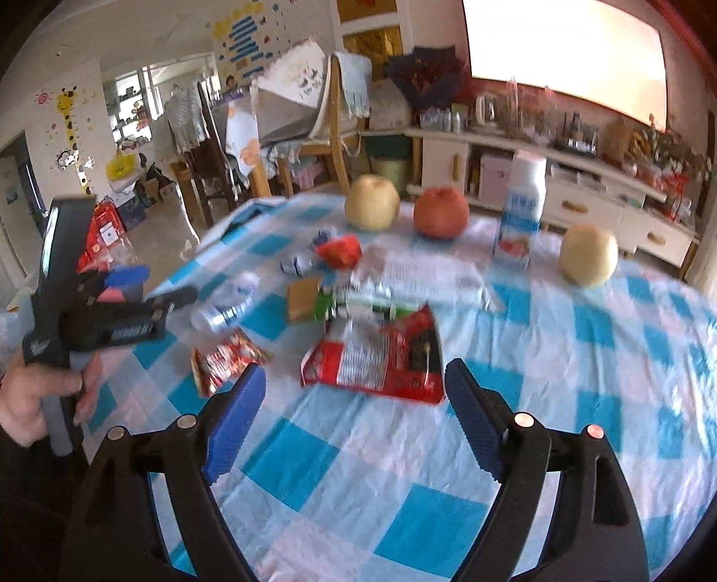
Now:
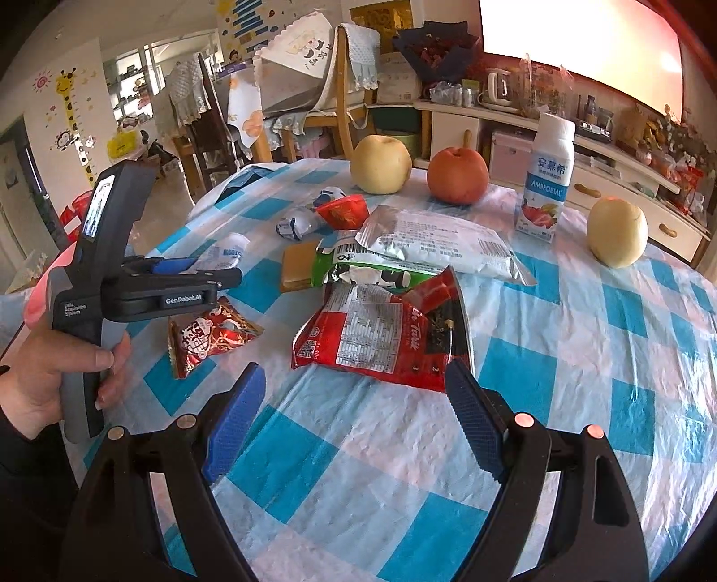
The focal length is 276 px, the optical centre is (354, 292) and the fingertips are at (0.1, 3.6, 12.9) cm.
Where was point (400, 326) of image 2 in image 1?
[387, 351]
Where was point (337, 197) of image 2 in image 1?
[334, 238]
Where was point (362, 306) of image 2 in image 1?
[356, 335]
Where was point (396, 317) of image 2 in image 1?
[384, 344]
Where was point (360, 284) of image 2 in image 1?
[354, 317]
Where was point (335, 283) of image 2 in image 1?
[335, 317]
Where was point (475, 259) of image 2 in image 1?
[450, 294]
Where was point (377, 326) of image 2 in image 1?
[369, 351]
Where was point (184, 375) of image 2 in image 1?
[208, 394]
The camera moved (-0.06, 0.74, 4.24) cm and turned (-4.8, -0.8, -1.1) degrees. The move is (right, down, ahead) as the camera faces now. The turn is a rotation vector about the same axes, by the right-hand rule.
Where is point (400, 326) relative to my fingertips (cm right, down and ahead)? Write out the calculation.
Same point in image 1: (387, 351)
Lens distortion: small
Corrected for the turn = (387, 351) rotated by (4.8, 0.8, 1.1) degrees = (390, 328)
Parallax in x = 390 − 400 = -10 px
Pixels from centre = 390 − 354 = 36 px
Depth = (focal length × move right − pixels from centre × move ahead) / parallax = (276 × (-0.06) − 36 × 4.24) / (-10) = (-16.56 − 152.64) / (-10) = -169.2 / (-10) = 16.9 cm
Right of the camera = (x − centre x) × depth / focal length = (400 − 354) × 16.9 / 276 = 2.8 cm
Down from the camera = (y − centre y) × depth / focal length = (326 − 292) × 16.9 / 276 = 2.1 cm
From the fingertips = (right, down, depth) − fingertips = (2.8, 2.1, 16.9) − (0.1, 3.6, 12.9) = (2.7, -1.5, 4.0) cm
If I closed now, would that point be between the fingertips? no
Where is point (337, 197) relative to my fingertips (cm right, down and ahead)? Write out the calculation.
Same point in image 1: (334, 238)
Lens distortion: too large to triangulate
Estimated depth ≈ 30.9 cm
Right of the camera ≈ -2.0 cm
Down from the camera ≈ -11.1 cm
From the fingertips = (right, down, depth) − fingertips = (-2.0, -11.1, 30.9) − (0.1, 3.6, 12.9) = (-2.1, -14.7, 18.0) cm
If I closed now, would that point be between the fingertips? no
